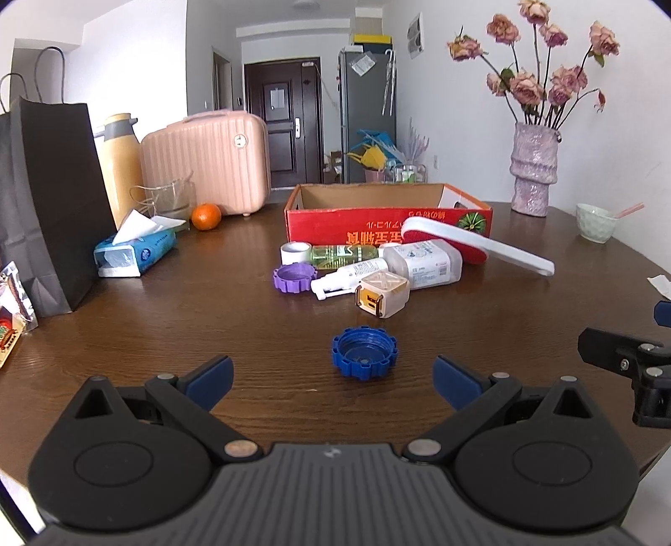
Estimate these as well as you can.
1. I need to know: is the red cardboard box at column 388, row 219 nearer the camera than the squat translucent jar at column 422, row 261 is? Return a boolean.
false
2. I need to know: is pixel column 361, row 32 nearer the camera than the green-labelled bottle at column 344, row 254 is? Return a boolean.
false
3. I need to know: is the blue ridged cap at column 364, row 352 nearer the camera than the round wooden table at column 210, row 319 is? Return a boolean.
true
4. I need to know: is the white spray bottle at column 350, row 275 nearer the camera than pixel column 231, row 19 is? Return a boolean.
true
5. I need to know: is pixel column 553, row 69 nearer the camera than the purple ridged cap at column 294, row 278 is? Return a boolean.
false
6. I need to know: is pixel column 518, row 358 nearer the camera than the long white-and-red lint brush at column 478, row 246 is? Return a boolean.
true
